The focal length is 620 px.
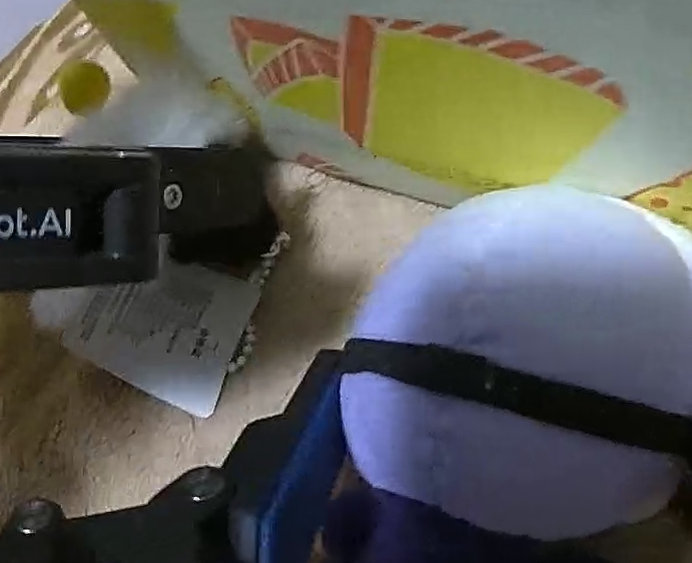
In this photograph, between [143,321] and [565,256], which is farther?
[143,321]

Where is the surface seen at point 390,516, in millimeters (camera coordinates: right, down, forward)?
(5, 39, 98)

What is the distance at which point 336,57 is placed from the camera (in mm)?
116

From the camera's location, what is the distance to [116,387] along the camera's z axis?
0.171 m

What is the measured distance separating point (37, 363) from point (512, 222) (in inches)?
6.53

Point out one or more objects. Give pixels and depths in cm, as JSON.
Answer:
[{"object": "doll", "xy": [528, 401], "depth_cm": 8.6}]

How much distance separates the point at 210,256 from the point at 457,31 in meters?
0.105

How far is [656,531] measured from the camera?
0.102 m

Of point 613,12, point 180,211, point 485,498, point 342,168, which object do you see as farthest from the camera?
point 342,168

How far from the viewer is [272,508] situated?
8.1 cm

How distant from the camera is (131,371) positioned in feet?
0.543

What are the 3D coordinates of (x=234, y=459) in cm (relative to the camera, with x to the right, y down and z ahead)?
(-1.8, 2.7, 9.2)

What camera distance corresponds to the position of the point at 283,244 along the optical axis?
0.172 m

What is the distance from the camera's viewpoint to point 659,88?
7.6 cm

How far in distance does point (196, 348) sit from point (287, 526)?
0.297 feet

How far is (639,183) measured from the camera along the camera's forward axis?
10.0cm

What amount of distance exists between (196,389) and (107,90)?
0.090 m

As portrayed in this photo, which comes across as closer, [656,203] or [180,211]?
[656,203]
